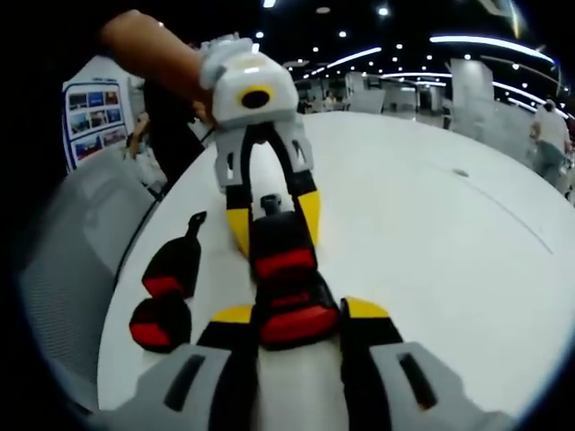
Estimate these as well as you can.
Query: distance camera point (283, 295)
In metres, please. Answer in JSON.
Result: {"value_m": 0.108}
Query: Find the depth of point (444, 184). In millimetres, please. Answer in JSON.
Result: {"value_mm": 239}
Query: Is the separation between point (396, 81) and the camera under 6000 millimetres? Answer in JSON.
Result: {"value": true}
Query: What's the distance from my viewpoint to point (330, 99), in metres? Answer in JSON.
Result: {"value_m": 4.177}
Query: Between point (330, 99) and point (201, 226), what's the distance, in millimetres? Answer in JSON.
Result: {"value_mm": 5167}
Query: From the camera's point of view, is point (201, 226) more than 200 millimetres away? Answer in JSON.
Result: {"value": true}
